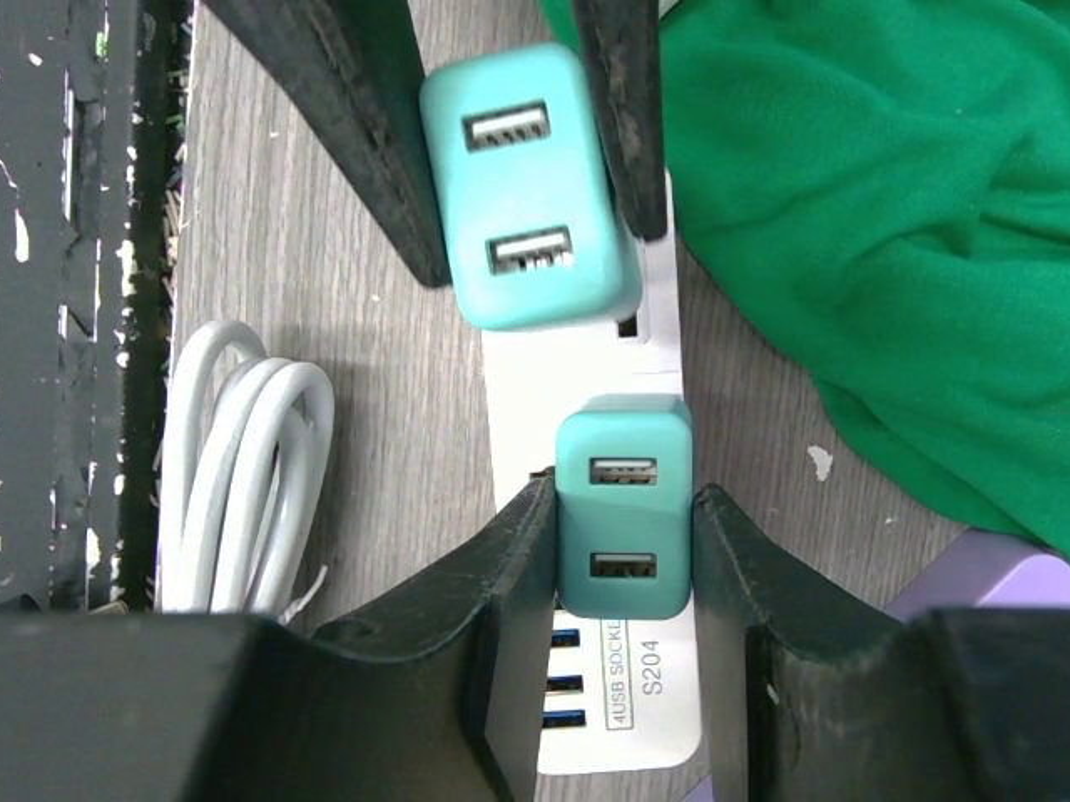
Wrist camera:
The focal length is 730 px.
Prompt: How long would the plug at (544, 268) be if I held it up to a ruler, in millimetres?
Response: ~39 millimetres

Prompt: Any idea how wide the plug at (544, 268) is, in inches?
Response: ~0.9 inches

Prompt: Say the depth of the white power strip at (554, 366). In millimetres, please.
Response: ~176 millimetres

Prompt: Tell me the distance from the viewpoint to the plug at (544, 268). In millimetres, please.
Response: ~103 millimetres

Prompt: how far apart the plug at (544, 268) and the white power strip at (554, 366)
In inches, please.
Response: ~2.9 inches

